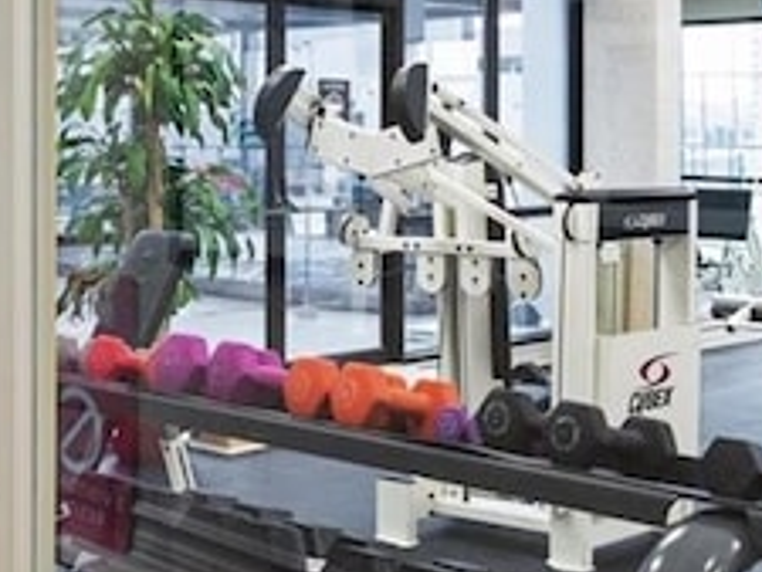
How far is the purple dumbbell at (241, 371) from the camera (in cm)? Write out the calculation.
Edge pixels: (206, 375), (285, 375)
True span ≈ 19.9 cm
Span in pixels = 285 - 206 = 79 px
Focal length ≈ 1500 px
Depth = focal length * true span / span in pixels = 1500 * 19.9 / 79 = 377.8 cm
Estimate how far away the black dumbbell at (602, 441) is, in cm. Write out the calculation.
Edge pixels: (545, 430), (678, 451)
True span ≈ 32.7 cm
Span in pixels = sqrt((678 - 545)^2 + (451 - 430)^2) = 135 px
Depth = focal length * true span / span in pixels = 1500 * 32.7 / 135 = 363.3 cm
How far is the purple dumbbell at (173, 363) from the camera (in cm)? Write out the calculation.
Edge pixels: (144, 364), (208, 364)
True span ≈ 14.4 cm
Span in pixels = 208 - 144 = 64 px
Depth = focal length * true span / span in pixels = 1500 * 14.4 / 64 = 337.5 cm
